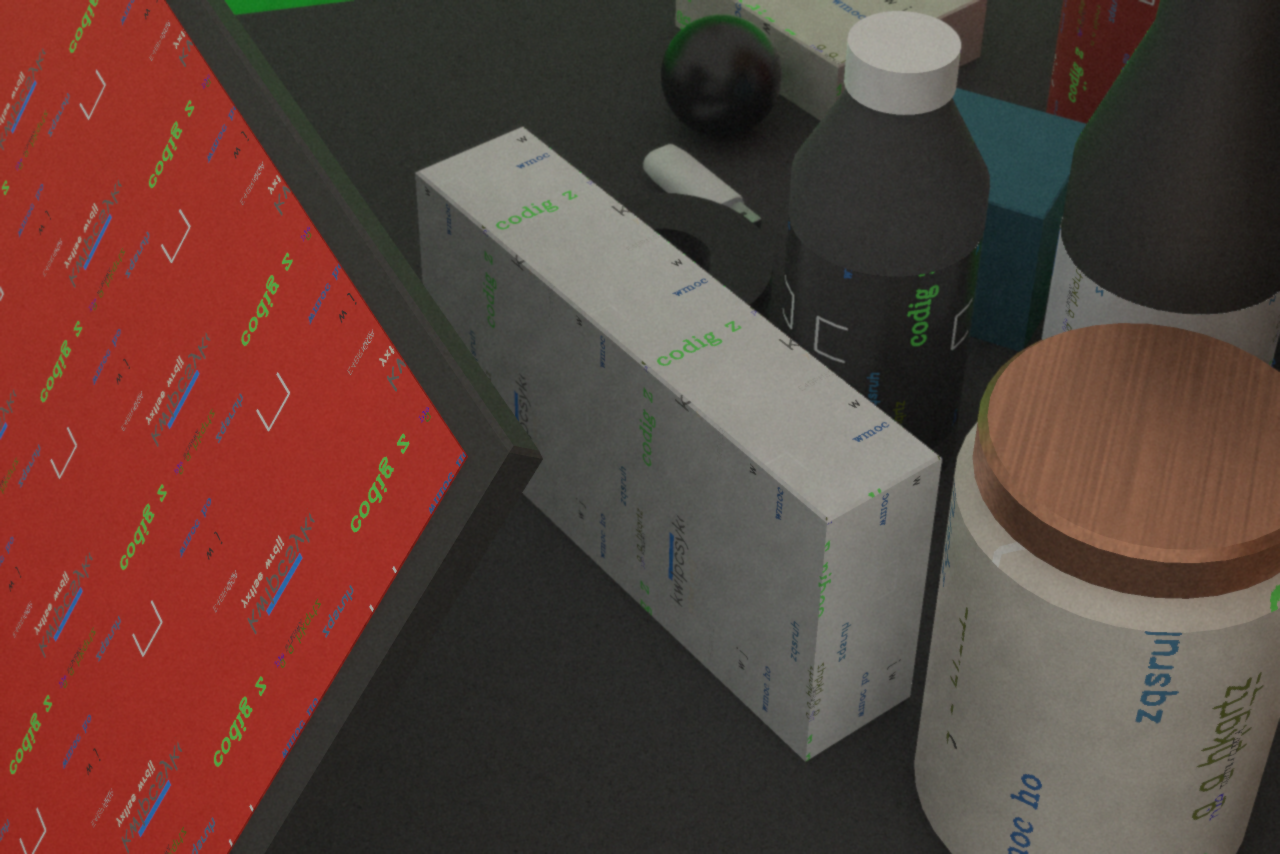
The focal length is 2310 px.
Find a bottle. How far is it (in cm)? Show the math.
Pixel: (890, 228)
Edges: (787, 225), (981, 250)
Span in the image = √((981 - 787)² + (250 - 225)²) = 196 px
Actual span ≈ 5.4 cm
Depth = focal length × actual span / span in the image = 2310 × 5.4 / 196 = 63.6 cm
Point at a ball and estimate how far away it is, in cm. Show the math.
Pixel: (721, 75)
Edges: (721, 14), (721, 136)
Span in the image = 136 - 14 = 122 px
Actual span ≈ 4.2 cm
Depth = focal length × actual span / span in the image = 2310 × 4.2 / 122 = 79.5 cm
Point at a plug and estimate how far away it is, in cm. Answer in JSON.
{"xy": [692, 179], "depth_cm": 78.7}
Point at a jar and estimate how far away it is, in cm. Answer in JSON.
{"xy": [1108, 601], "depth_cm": 50.1}
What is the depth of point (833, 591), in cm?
57.1
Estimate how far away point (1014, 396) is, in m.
0.53
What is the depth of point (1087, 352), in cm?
53.7
